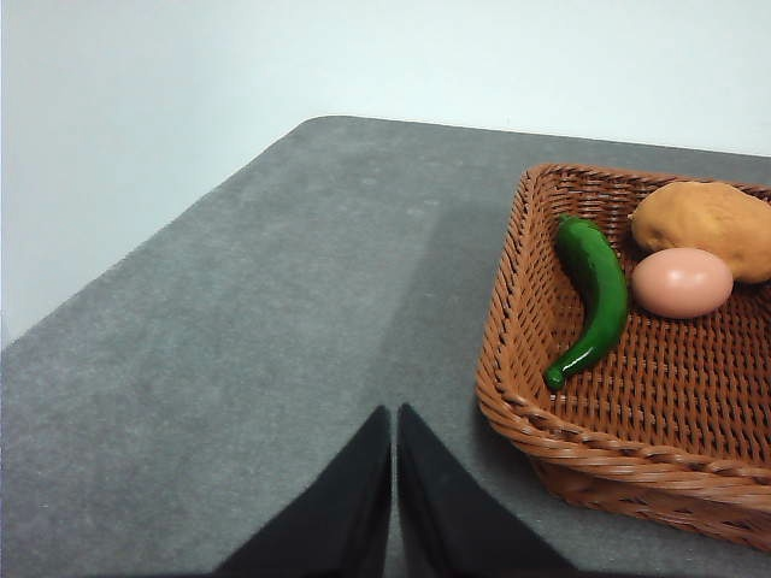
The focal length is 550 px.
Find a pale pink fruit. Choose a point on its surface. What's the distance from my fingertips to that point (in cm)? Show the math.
Where the fingertips would meet: pixel (399, 420), depth ~ 12.3 cm
Pale pink fruit: pixel (681, 282), depth ~ 32.4 cm
Forward = object depth - fingertip depth = 32.4 - 12.3 = 20.1 cm
Right of the fingertips ~ 16.8 cm
Down from the fingertips ~ -3.4 cm
Straight-line distance = sqrt(forward**2 + right**2 + down**2) = sqrt(20.1**2 + 16.8**2 + (-3.4)**2) = 26.4 cm
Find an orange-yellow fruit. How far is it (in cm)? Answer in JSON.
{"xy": [704, 222], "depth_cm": 35.1}
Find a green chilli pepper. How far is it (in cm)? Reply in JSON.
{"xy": [596, 295], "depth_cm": 32.6}
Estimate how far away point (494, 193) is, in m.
0.534
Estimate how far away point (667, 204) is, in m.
0.367
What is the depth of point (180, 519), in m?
0.227
